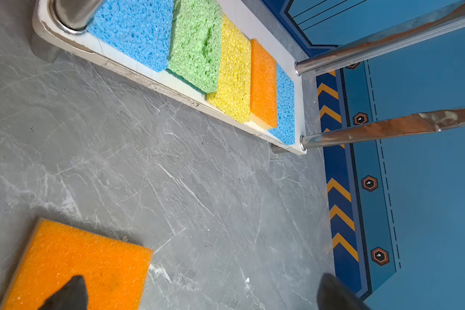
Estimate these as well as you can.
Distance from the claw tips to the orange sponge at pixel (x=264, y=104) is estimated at 12 in.
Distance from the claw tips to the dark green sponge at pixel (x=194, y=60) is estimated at 9 in.
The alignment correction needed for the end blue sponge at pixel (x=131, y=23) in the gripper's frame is 2 in left and 3 in up.
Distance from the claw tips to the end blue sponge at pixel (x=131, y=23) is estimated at 8 in.
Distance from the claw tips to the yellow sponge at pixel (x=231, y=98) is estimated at 10 in.
